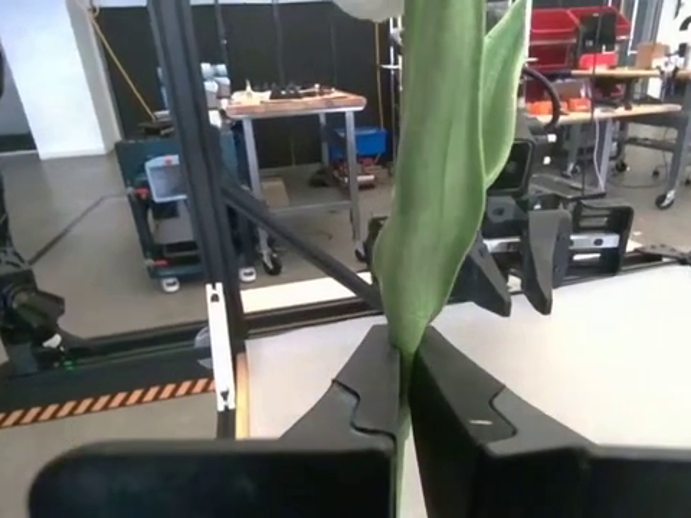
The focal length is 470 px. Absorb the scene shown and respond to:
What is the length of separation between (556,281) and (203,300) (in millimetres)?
2328

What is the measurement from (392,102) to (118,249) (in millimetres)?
2698

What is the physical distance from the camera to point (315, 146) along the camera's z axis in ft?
11.73

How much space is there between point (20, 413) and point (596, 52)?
4571mm

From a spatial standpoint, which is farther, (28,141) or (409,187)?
(28,141)

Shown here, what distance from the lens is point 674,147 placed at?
10.503 feet

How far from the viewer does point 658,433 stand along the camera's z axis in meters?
0.43

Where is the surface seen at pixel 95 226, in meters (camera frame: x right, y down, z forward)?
(-1.908, -0.247, 3.617)

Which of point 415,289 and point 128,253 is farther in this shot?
point 128,253

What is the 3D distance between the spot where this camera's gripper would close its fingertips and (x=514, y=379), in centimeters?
45.9

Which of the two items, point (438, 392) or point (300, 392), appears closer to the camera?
point (438, 392)

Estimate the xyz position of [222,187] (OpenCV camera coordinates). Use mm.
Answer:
(-140, -81, 535)

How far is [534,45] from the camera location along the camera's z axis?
13.353ft

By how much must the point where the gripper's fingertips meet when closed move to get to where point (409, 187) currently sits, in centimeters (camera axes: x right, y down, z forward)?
(-0.3, -3.2, -2.3)

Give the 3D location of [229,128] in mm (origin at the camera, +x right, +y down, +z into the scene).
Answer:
(-594, -668, 2414)

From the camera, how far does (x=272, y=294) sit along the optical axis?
0.75 meters

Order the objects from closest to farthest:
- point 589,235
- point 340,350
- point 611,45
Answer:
point 589,235 < point 340,350 < point 611,45

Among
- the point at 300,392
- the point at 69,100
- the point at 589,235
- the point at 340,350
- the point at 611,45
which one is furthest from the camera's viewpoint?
the point at 69,100

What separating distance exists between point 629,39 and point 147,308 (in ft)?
14.53

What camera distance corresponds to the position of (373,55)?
4.24m

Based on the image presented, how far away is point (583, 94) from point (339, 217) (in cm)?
192.7

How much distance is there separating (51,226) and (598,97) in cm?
422.0

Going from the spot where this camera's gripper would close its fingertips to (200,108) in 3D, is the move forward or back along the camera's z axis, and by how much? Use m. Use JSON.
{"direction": "forward", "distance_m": 0.393}

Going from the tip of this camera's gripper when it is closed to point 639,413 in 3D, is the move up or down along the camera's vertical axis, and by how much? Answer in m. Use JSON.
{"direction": "down", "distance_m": 0.138}

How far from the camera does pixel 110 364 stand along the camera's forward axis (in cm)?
60.4

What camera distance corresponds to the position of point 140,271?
9.320ft

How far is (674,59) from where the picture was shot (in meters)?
2.97
